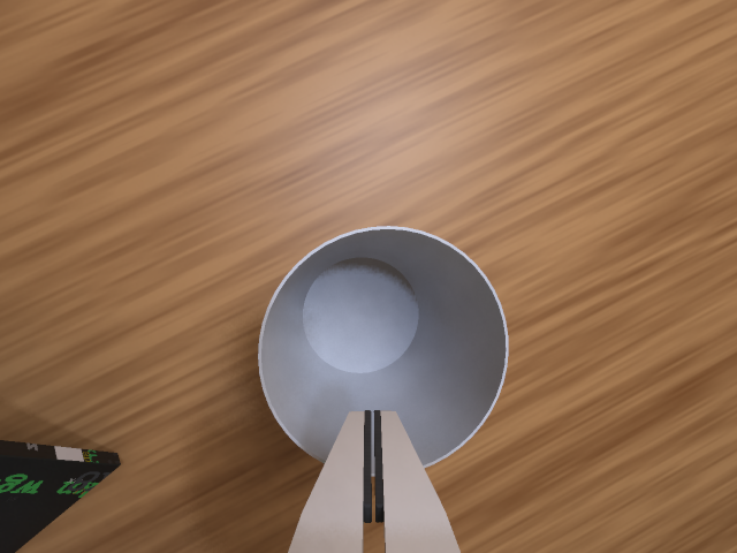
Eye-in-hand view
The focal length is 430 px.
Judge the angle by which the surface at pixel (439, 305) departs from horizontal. 78°.
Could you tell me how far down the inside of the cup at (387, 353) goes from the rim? 84 mm.
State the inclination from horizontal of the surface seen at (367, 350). 0°.
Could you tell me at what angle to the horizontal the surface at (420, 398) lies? 83°.
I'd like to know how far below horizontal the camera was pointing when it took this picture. 82°.
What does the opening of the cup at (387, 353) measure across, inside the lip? 85 mm.
